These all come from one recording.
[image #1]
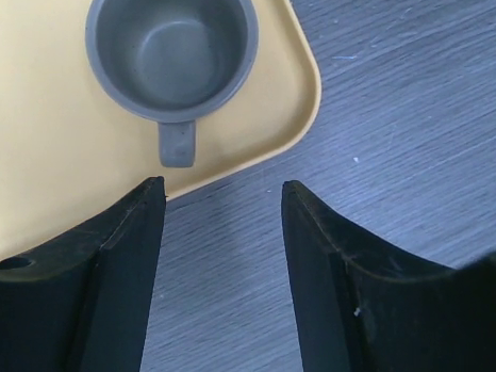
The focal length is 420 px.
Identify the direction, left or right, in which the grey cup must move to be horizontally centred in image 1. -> right
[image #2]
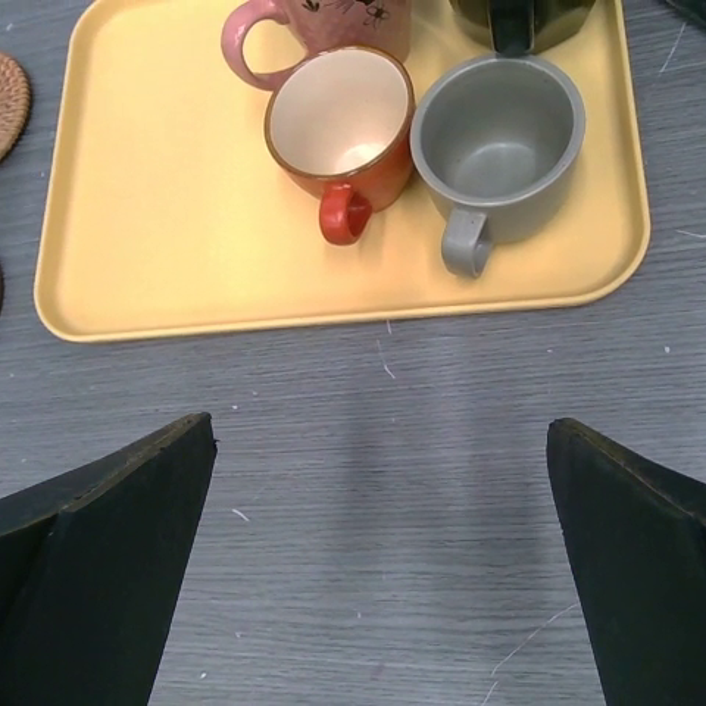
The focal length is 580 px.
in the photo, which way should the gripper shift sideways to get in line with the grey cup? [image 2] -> right
